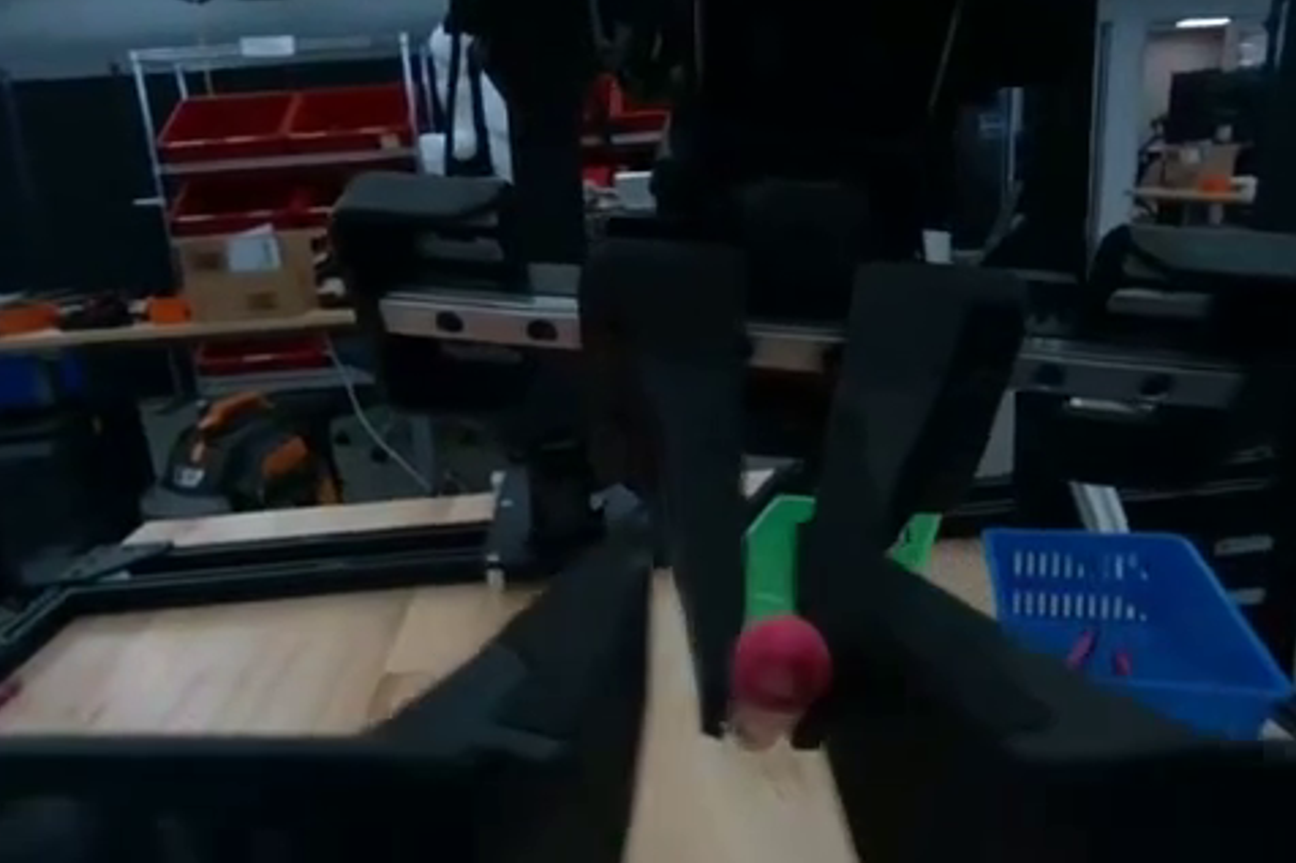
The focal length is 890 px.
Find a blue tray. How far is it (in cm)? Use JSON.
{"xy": [1123, 583], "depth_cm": 51.7}
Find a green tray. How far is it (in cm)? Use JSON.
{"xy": [771, 537], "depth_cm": 58.2}
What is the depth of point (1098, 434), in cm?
18.6
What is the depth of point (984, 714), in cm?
6.1
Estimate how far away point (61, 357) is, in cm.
278.8
